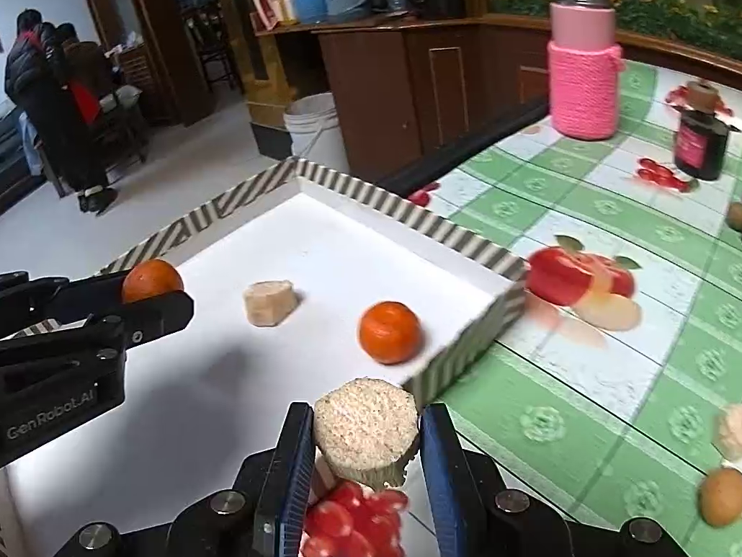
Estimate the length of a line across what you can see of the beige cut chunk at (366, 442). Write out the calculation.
Physical size: about 2.9 cm
Endpoints: (366, 377), (366, 485)
Size in pixels = 485 - 377 = 108 px
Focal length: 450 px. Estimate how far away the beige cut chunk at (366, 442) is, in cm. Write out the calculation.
Depth = focal length * physical size / size in pixels = 450 * 2.9 / 108 = 12.1 cm
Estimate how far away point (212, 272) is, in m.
0.318
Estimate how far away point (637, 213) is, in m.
0.308
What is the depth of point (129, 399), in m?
0.246
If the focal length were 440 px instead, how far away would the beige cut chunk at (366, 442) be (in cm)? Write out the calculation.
Depth = focal length * physical size / size in pixels = 440 * 2.9 / 108 = 11.8 cm
